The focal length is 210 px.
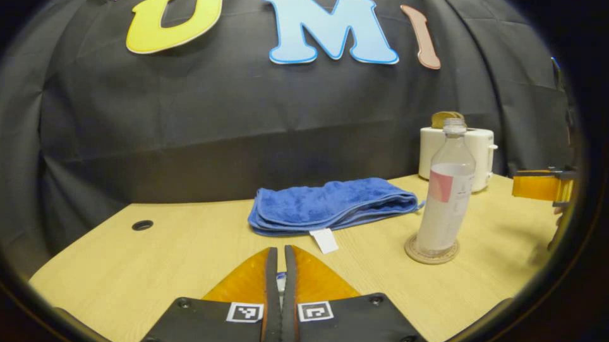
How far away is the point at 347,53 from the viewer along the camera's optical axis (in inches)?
18.84

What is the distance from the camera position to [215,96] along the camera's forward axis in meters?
0.429

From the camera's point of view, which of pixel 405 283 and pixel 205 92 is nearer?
pixel 405 283

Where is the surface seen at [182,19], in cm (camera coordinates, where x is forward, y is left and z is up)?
(32.7, 31.9, 47.6)

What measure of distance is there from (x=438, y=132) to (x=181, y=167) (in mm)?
699

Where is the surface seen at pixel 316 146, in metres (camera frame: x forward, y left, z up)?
(0.532, -0.033, 0.073)

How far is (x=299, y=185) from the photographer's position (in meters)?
0.557

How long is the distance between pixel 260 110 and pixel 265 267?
0.442m

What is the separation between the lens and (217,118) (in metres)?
0.446

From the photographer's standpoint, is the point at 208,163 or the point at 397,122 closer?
the point at 208,163

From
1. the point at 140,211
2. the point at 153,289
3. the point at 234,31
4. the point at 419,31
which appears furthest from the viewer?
the point at 419,31

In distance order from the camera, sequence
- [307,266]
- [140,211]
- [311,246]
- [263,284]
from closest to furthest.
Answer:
[263,284] → [307,266] → [311,246] → [140,211]

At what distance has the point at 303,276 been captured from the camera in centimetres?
10.0

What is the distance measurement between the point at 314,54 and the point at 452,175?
18.61 inches

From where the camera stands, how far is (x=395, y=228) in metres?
0.337

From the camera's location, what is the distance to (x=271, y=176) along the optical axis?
0.529 m

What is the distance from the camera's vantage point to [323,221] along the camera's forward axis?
0.357m

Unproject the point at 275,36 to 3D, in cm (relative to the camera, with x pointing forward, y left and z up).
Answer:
(42.5, 6.5, 40.6)

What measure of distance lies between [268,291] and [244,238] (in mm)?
290

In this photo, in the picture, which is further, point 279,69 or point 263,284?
point 279,69

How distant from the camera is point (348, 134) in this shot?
1.762 ft

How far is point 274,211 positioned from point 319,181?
215 millimetres

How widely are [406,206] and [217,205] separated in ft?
1.508
